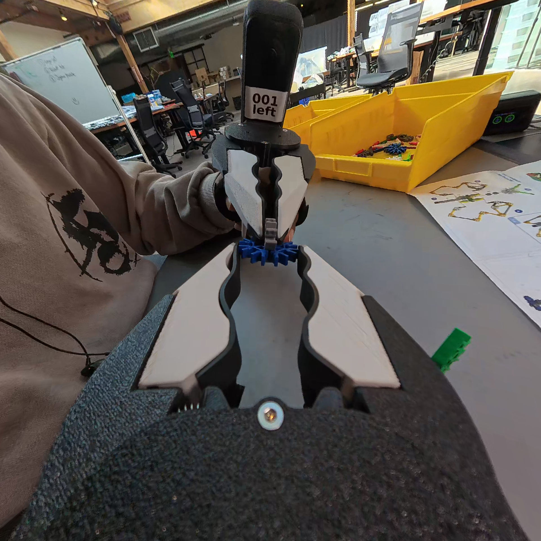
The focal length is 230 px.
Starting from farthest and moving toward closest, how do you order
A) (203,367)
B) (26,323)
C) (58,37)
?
(58,37) > (26,323) > (203,367)

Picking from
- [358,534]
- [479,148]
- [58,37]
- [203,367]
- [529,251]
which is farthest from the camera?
[58,37]

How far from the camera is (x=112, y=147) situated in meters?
3.14

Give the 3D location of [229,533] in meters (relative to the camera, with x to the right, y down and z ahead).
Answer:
(-0.007, 0.043, 0.037)

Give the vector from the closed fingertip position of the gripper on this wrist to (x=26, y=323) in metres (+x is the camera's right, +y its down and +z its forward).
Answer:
(-0.199, 0.058, 0.032)

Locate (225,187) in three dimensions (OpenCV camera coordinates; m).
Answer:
(-0.034, -0.063, 0.172)

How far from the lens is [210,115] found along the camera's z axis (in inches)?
140.11

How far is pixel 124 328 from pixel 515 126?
0.74 m

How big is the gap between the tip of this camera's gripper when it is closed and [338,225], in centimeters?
22.1

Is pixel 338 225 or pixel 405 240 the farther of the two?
pixel 338 225

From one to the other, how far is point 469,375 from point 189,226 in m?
0.37

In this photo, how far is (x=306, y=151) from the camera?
214mm

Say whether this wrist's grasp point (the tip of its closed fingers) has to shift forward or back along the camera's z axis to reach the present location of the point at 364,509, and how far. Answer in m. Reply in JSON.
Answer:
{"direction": "back", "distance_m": 0.113}

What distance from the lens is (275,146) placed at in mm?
205

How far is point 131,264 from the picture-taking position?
0.32 m

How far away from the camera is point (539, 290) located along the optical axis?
0.20 metres

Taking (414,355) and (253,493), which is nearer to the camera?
(253,493)

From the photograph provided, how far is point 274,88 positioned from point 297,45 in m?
0.04

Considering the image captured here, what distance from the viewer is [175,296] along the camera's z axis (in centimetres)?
9.3

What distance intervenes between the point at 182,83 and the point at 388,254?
4300mm

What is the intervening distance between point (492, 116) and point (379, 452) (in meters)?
0.66

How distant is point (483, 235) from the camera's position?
0.850 feet

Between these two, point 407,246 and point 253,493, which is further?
point 407,246

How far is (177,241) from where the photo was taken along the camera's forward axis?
1.225ft

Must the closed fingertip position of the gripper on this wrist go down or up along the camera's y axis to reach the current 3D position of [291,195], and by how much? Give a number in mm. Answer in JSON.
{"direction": "up", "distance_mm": 40}

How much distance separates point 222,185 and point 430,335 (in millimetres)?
269

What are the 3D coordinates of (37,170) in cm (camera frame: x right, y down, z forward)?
(-25.1, -10.8, 24.4)
